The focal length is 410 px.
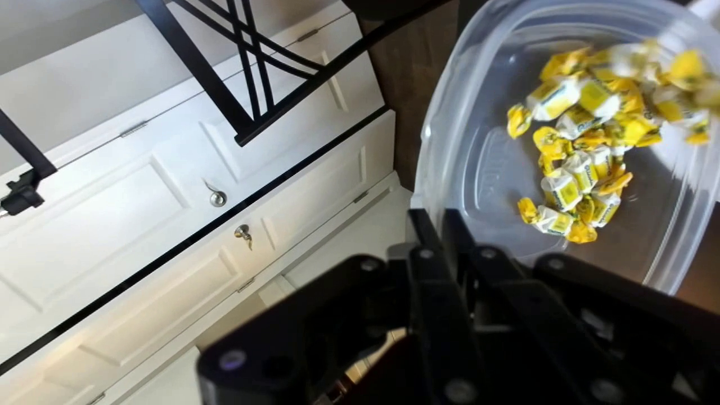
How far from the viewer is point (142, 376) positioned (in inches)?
82.11

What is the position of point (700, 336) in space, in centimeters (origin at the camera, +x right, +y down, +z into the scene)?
(7.5, 3.0, 9.1)

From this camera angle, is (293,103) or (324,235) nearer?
(293,103)

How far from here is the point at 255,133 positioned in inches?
40.31

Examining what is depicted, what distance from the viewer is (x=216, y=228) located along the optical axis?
188.2cm

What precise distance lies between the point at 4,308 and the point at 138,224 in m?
0.519

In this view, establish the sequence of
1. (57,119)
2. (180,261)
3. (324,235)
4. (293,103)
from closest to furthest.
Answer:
(293,103) < (57,119) < (180,261) < (324,235)

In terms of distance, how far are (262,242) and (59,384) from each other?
1057 millimetres

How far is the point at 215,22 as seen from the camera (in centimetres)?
107.3

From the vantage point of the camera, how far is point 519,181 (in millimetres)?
226

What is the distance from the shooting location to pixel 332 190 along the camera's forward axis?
2259 mm

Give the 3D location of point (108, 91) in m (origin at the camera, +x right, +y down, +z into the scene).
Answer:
(-0.827, -0.366, 1.348)

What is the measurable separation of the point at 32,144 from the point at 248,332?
3.192 feet

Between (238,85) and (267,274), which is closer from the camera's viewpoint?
(238,85)

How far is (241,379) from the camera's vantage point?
8.0cm

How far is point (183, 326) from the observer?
2111 mm

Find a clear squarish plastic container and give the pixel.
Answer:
(489, 163)

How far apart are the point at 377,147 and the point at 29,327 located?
173.4 cm
